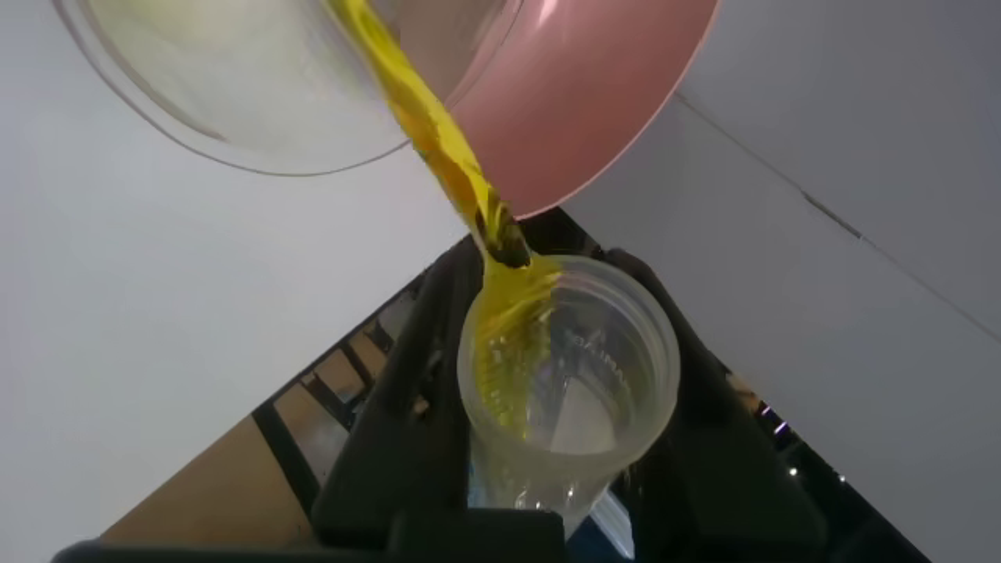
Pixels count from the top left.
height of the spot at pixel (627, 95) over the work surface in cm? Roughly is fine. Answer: 6
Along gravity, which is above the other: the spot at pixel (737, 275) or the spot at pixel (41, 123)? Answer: spot at pixel (737, 275)
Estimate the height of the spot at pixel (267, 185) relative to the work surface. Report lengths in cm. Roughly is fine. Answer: 0
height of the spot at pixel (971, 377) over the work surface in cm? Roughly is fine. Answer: 30
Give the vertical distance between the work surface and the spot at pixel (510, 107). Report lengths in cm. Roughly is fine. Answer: 2
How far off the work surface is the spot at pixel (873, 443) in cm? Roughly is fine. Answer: 32
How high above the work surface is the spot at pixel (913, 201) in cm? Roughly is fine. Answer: 19
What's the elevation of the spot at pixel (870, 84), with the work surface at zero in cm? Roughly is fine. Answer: 13
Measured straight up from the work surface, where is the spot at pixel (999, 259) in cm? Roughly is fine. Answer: 24
